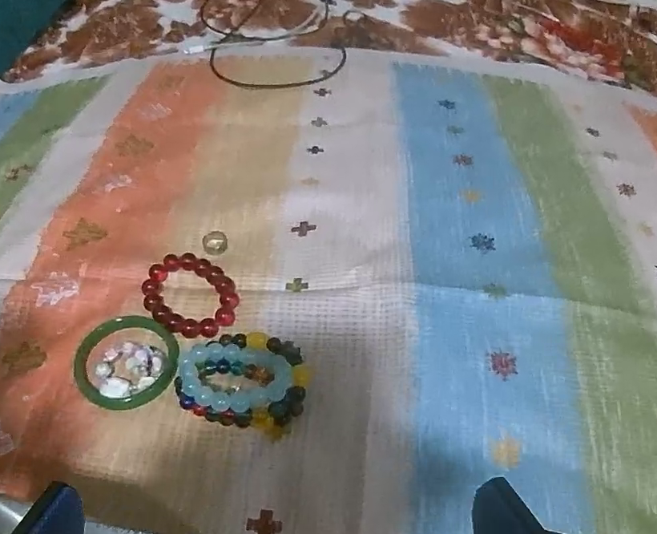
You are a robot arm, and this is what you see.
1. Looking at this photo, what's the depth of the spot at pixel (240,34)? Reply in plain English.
About 67.8 cm from the camera.
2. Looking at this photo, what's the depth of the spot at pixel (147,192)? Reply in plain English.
42.7 cm.
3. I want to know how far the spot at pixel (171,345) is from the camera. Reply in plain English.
The camera is 31.5 cm from the spot at pixel (171,345).
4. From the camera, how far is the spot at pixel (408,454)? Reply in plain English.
It's 26.3 cm away.
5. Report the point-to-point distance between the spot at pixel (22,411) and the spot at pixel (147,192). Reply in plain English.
roughly 22.8 cm
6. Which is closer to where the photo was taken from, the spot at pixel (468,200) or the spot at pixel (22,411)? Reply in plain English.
The spot at pixel (22,411), by the look of it.
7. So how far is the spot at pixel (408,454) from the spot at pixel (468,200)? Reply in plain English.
23.8 cm
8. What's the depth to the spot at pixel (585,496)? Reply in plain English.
Maybe 24.2 cm.
